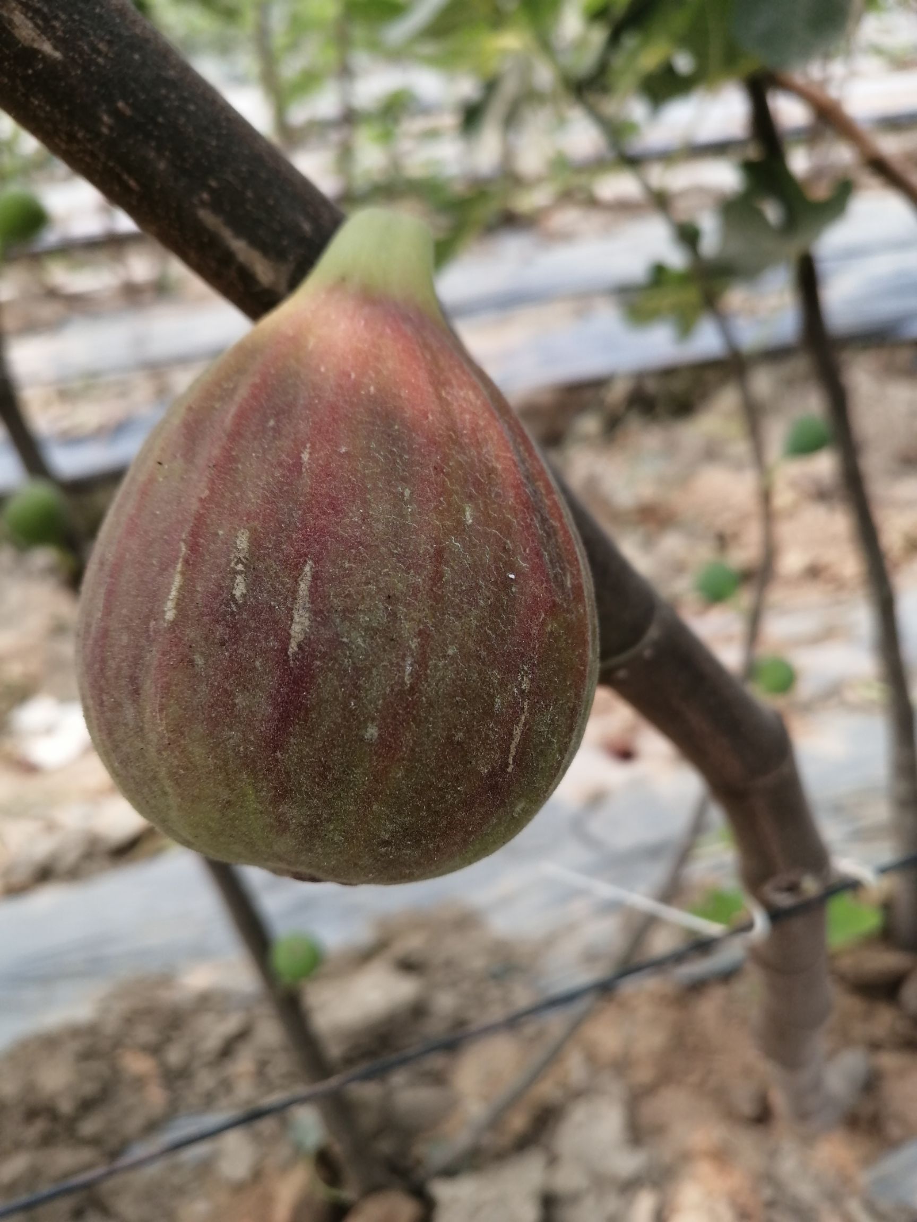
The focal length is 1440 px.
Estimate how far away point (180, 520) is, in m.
0.146
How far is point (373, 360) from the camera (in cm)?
15.2
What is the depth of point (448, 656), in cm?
14.3
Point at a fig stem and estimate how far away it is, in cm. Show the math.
Location: (380, 260)
Opposite edges: (324, 251), (433, 270)
Size in pixels = √((433 - 324)² + (270 - 251)²) = 111 px
Actual size ≈ 1.2 cm
Distance from the camera = focal length · actual size / size in pixels = 1440 · 1.2 / 111 = 15.6 cm
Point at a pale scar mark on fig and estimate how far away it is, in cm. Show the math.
Location: (521, 720)
Opposite edges: (510, 771), (527, 668)
Size in pixels = √((527 - 510)² + (771 - 668)²) = 104 px
Actual size ≈ 1.1 cm
Distance from the camera = focal length · actual size / size in pixels = 1440 · 1.1 / 104 = 15.2 cm
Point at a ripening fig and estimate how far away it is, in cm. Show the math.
Location: (343, 592)
Opposite edges: (323, 875), (367, 210)
Size in pixels = √((367 - 323)² + (875 - 210)²) = 666 px
Actual size ≈ 6.7 cm
Distance from the camera = focal length · actual size / size in pixels = 1440 · 6.7 / 666 = 14.5 cm
